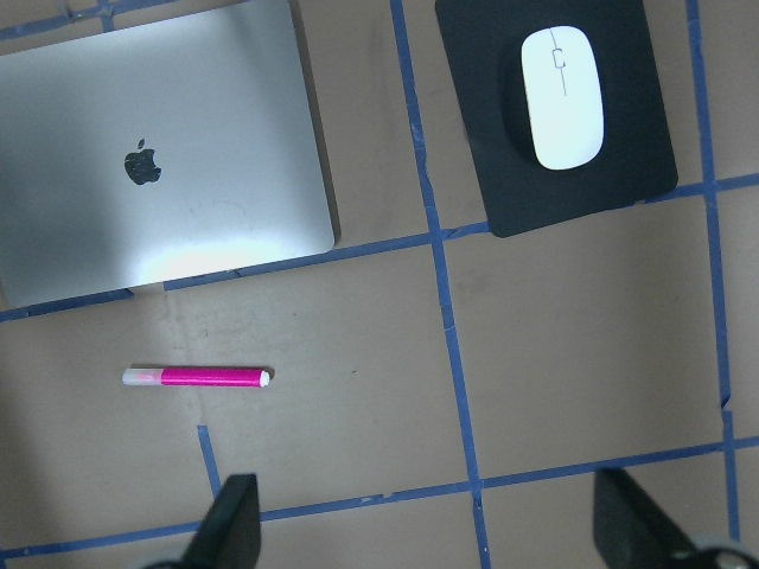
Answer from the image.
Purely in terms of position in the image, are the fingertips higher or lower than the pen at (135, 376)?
lower
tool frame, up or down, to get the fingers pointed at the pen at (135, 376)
down
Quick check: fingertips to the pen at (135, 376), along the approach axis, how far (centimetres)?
35 cm
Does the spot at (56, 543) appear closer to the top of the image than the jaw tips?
no
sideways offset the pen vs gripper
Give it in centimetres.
left: 24 cm
